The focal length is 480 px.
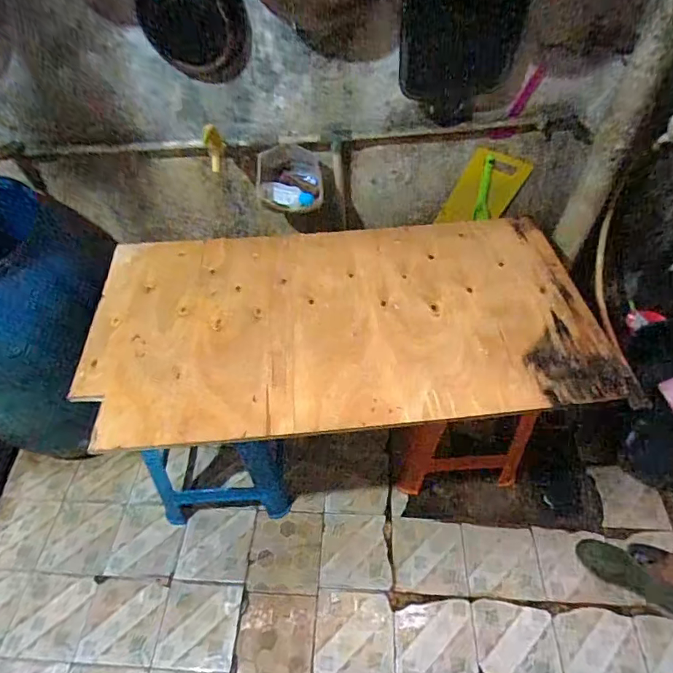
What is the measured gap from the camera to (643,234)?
4.987ft

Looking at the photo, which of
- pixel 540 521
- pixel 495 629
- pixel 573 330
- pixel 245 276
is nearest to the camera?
pixel 573 330

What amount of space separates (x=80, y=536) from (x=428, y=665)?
1.001 m

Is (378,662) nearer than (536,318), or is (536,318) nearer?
(536,318)

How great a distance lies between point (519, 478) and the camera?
150.5 centimetres

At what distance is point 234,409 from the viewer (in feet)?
2.907

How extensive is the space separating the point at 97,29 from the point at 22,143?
0.357 metres

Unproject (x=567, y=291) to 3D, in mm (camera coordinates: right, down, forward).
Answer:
(535, -104, 1102)

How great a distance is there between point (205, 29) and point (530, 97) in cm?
73.1

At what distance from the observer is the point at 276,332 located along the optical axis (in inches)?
39.18

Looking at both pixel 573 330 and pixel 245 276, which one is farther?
pixel 245 276

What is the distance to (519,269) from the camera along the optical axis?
1.137m

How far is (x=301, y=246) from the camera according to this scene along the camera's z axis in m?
1.157

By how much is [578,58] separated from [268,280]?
2.738 feet

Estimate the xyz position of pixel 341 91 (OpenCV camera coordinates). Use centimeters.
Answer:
(1.1, -56.6, 110.1)

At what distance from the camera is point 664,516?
1.395 meters

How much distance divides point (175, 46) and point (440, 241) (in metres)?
0.723

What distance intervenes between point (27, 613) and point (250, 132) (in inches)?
53.57

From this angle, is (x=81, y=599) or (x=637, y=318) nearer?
(x=81, y=599)

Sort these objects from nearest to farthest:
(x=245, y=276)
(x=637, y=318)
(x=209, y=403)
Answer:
(x=209, y=403) < (x=245, y=276) < (x=637, y=318)

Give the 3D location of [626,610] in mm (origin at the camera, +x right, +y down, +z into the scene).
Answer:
(751, 710, 1232)

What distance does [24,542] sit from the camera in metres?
1.350

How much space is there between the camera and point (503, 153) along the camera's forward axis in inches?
49.42
